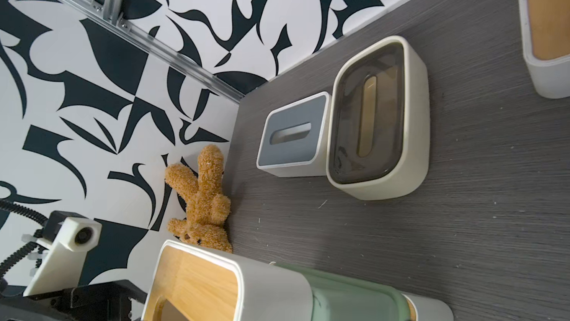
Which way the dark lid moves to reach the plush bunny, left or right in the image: left.
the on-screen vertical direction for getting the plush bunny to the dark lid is up
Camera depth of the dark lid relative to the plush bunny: closer.
